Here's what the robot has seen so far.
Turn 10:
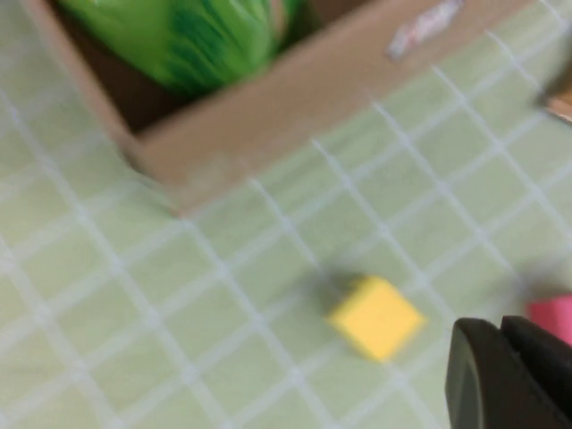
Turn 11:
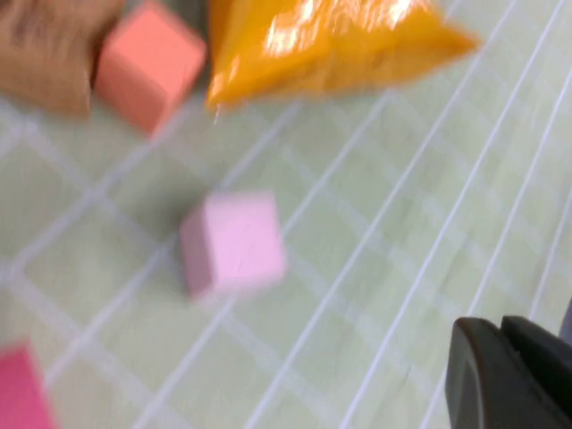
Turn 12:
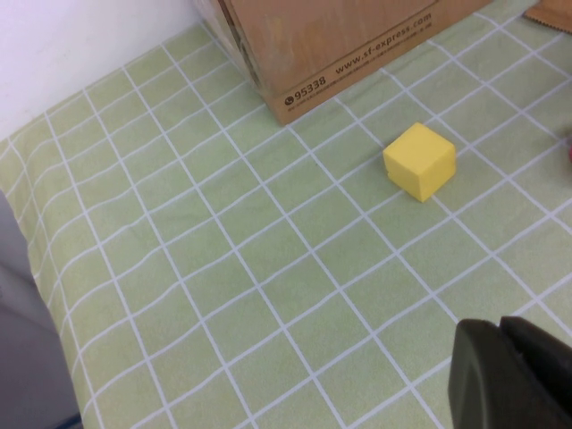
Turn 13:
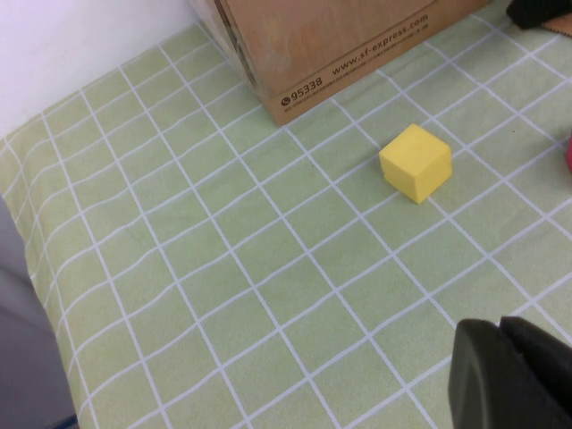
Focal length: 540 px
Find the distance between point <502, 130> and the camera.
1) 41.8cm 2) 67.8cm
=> 1) 41.8cm
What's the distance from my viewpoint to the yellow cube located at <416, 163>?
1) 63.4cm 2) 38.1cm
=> 2) 38.1cm
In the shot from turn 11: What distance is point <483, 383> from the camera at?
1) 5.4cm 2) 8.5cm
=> 2) 8.5cm
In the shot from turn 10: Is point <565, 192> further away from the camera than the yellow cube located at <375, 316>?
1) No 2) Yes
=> 2) Yes
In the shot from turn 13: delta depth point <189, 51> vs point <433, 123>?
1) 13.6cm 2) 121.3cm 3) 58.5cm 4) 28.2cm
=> 1) 13.6cm
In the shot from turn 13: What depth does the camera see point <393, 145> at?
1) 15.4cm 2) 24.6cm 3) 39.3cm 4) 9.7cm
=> 3) 39.3cm
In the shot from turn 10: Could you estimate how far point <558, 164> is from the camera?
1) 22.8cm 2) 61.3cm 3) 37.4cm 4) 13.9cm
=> 3) 37.4cm
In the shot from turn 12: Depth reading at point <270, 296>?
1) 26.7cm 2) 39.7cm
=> 2) 39.7cm
